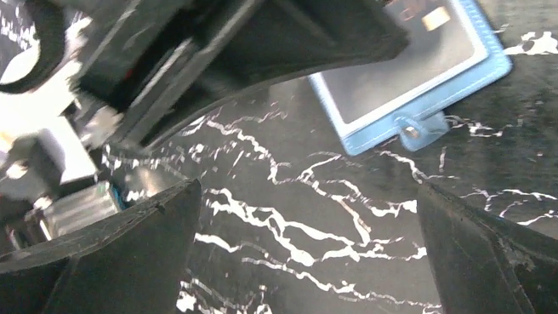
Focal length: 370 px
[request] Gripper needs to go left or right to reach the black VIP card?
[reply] Right.
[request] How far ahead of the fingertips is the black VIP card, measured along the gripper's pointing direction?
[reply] 79 mm.
